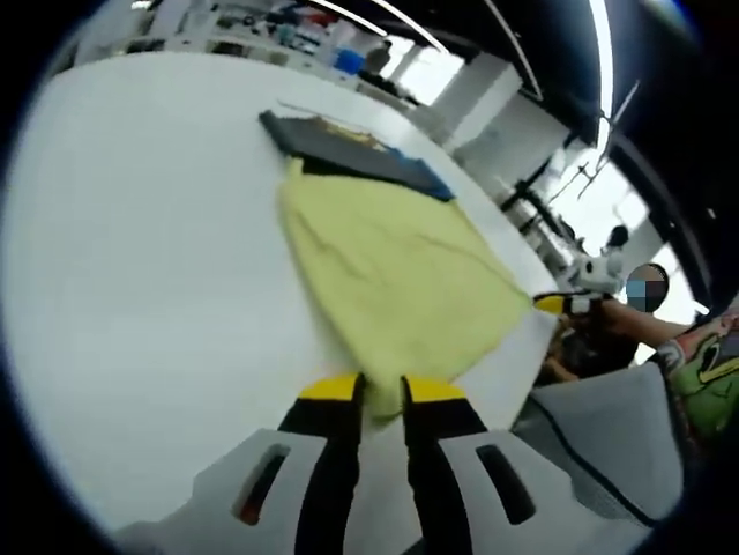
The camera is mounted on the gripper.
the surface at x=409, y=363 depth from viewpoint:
15.7 centimetres
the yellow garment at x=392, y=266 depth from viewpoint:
21.1 centimetres
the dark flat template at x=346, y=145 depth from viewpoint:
33.2 centimetres
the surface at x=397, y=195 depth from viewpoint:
31.3 centimetres
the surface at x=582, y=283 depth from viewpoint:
32.6 centimetres
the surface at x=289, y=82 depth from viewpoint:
50.2 centimetres
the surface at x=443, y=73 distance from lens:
378.0 centimetres
